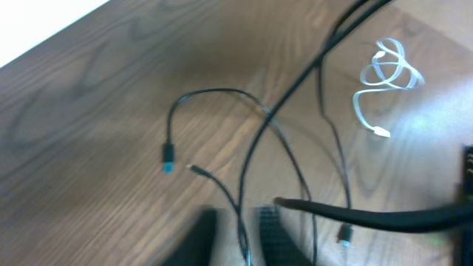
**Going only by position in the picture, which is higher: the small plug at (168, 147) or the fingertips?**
the small plug at (168, 147)

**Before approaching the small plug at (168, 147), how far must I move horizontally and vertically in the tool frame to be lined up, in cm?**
10.0 left, 9.6 down

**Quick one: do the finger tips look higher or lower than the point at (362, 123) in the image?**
lower

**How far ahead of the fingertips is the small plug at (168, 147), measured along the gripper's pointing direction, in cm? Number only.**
22.7

